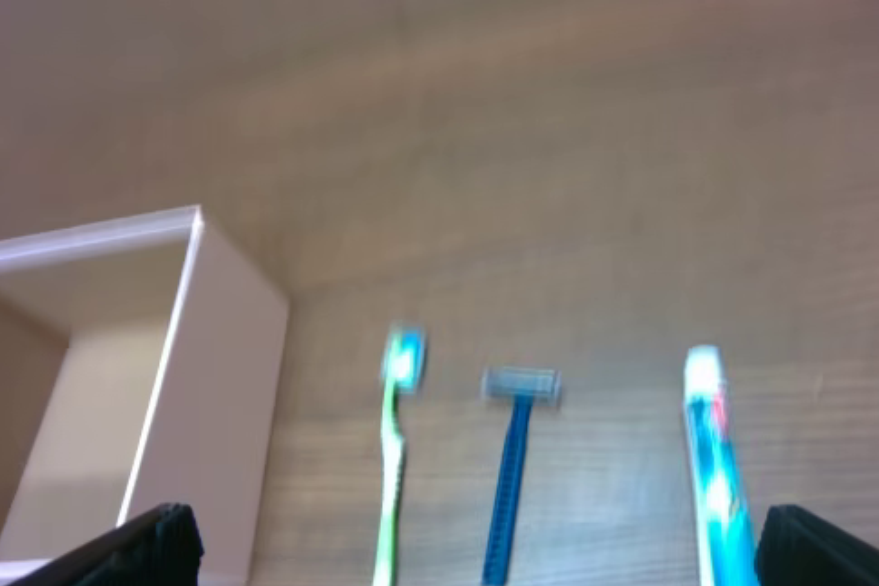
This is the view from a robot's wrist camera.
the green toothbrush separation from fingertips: 11.0 in
